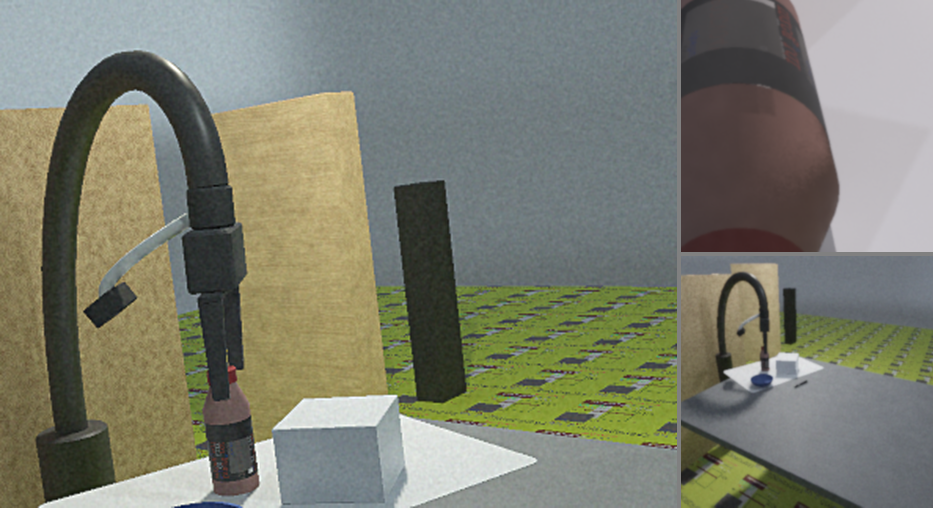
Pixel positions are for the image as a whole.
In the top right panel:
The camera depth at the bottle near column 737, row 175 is 118 mm.
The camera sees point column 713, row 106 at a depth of 128 mm.
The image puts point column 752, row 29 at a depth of 160 mm.
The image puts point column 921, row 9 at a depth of 212 mm.
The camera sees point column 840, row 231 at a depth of 269 mm.
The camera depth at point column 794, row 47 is 166 mm.
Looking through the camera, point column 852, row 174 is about 251 mm away.
